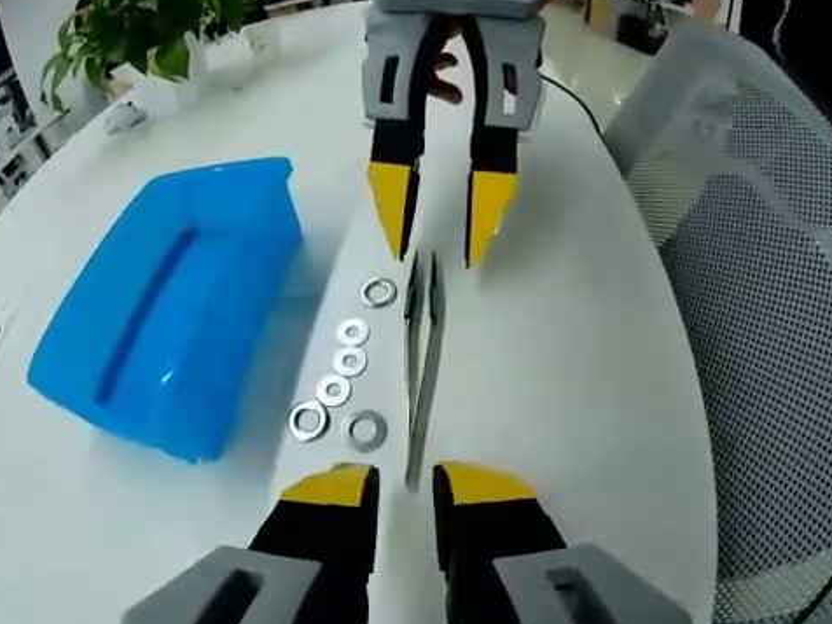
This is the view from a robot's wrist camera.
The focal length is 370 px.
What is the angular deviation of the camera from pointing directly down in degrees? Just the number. 36
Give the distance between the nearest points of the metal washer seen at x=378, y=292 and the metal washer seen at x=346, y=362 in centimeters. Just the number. 2.6
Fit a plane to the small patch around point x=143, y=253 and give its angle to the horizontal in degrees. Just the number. 83
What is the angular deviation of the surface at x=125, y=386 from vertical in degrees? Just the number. 88
